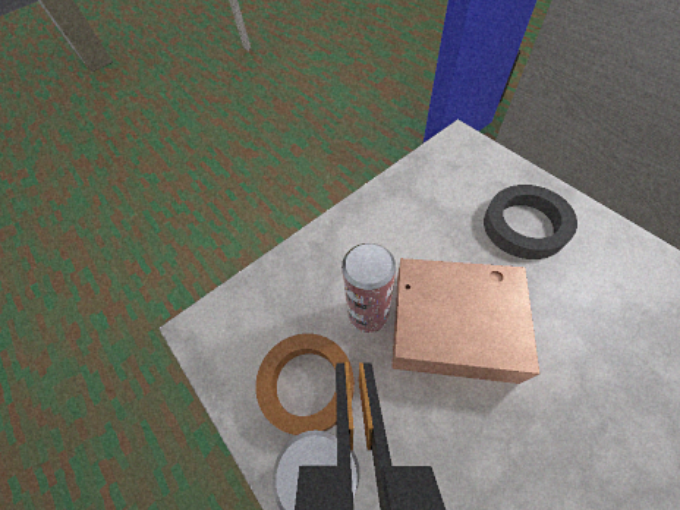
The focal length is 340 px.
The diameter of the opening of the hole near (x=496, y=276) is 0.6 inches.
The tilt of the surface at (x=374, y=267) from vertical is 90°.
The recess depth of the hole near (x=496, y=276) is 0.2 inches.
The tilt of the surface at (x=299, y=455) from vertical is 90°.
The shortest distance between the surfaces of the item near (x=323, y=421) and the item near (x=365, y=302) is 1.4 inches.
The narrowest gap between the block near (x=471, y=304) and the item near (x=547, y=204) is 2.0 inches.
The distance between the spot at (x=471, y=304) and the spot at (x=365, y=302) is 5.1 inches.
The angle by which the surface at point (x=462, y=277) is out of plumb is 90°.
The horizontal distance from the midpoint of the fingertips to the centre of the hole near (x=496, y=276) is 8.9 inches.
